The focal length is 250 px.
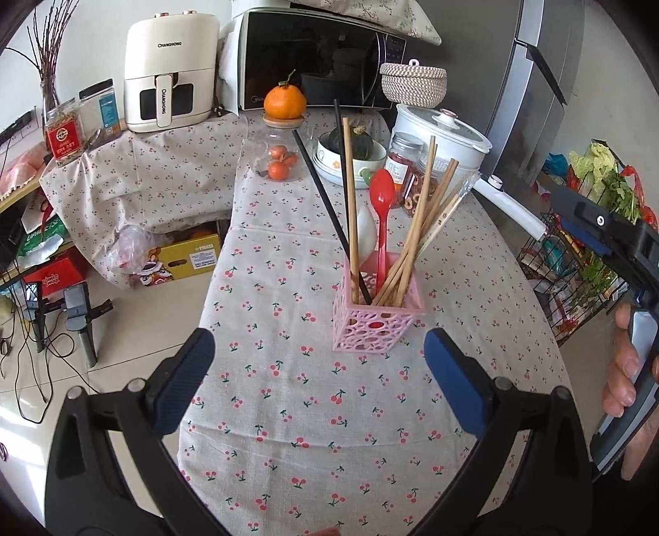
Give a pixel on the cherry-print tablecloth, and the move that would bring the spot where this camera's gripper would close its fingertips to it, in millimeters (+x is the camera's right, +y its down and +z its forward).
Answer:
(288,412), offset (-30, 122, 94)

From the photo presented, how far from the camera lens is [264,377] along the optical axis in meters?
0.248

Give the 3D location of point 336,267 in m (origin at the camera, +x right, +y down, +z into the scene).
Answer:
(0.026, 0.011, 0.368)

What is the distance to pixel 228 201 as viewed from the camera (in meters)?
0.633

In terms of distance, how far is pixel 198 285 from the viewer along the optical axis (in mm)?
668

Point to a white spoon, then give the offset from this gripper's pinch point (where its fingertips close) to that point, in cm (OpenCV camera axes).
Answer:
[367, 231], offset (4.6, -6.1, 10.3)

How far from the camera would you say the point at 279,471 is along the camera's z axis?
17.7cm

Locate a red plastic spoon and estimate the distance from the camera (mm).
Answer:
[382, 198], 237 mm

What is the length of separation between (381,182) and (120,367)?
0.705m

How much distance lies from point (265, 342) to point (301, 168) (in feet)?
1.310

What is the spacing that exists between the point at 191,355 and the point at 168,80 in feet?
1.720

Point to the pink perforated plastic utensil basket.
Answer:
(377, 320)

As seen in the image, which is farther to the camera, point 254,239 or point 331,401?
point 254,239

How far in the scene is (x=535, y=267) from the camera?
0.491 metres

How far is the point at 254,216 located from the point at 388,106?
549 millimetres

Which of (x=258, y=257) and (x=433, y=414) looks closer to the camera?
(x=433, y=414)

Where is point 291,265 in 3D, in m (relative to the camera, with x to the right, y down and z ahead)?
(-0.038, 0.008, 0.359)

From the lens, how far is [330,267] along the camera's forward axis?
367 millimetres

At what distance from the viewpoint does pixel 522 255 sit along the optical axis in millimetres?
544

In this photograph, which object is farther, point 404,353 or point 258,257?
point 258,257

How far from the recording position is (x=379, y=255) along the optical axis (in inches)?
10.02
